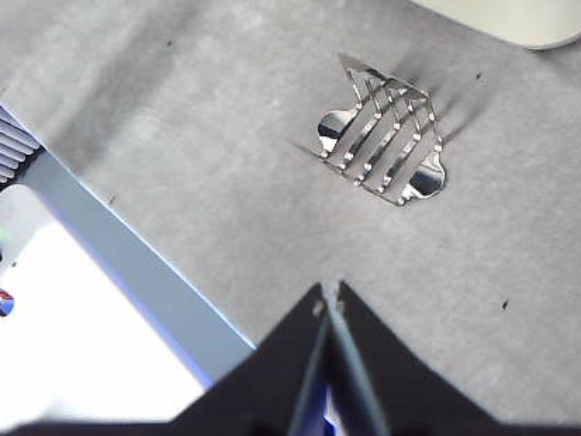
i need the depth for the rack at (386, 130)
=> approximately 18.4 in
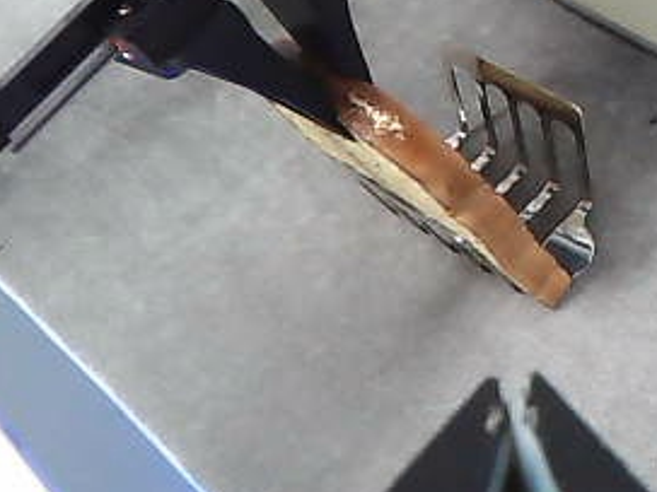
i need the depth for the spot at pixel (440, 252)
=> approximately 19.3 in
